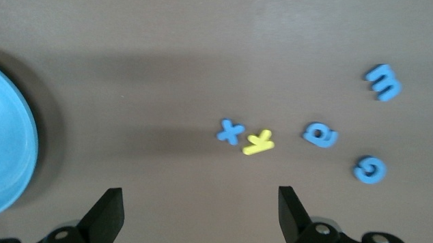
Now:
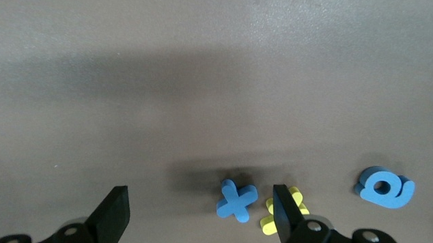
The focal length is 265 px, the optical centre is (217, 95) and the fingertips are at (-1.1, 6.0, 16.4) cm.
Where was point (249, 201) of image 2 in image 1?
[239, 132]
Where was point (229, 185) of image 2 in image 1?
[227, 120]
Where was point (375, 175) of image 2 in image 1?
[314, 126]
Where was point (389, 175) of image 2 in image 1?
[322, 126]
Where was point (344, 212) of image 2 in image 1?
[293, 147]
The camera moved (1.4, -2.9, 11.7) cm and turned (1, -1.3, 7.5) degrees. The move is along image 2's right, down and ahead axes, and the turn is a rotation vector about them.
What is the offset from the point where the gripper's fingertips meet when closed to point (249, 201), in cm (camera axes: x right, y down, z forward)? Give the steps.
In image 1: (239, 132)
Lens distortion: small
Corrected for the turn = (239, 132) rotated by (-1, 1.3, -7.5) degrees = (250, 133)
Disparity in y = 133 − 201 = -68 px
Pixels from centre = 133 − 95 = 38 px
Depth = (focal length × move down − pixels from centre × move ahead) ÷ disparity = (265 × (-2.9) − 38 × 11.7) ÷ (-68) = (-768.5 − 444.6) ÷ (-68) = -1213.1 ÷ (-68) = 17.8 cm
Right of the camera = (x − centre x) × depth ÷ focal length = (249 − 217) × 17.8 ÷ 265 = 2.1 cm
Down from the camera = (y − centre y) × depth ÷ focal length = (201 − 95) × 17.8 ÷ 265 = 7.1 cm
Offset = (right, down, depth) − fingertips = (2.1, 7.1, 17.8) − (-1.1, 6.0, 16.4) = (3.2, 1.1, 1.4) cm
If I closed now, would that point be between the fingertips? maybe
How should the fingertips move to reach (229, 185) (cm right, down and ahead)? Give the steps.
In image 1: (227, 120)
Lens distortion: small
Corrected for the turn = (227, 120) rotated by (-1, 1.3, -7.5) degrees = (237, 123)
Disparity in y = 123 − 185 = -62 px
Pixels from centre = 123 − 95 = 28 px
Depth = (focal length × move down − pixels from centre × move ahead) ÷ disparity = (265 × (-2.9) − 28 × 11.7) ÷ (-62) = (-768.5 − 327.6) ÷ (-62) = -1096.1 ÷ (-62) = 17.7 cm
Right of the camera = (x − centre x) × depth ÷ focal length = (229 − 217) × 17.7 ÷ 265 = 0.8 cm
Down from the camera = (y − centre y) × depth ÷ focal length = (185 − 95) × 17.7 ÷ 265 = 6.0 cm
Offset = (right, down, depth) − fingertips = (0.8, 6.0, 17.7) − (-1.1, 6.0, 16.4) = (1.9, 0.0, 1.3) cm
If I closed now, would that point be between the fingertips? maybe
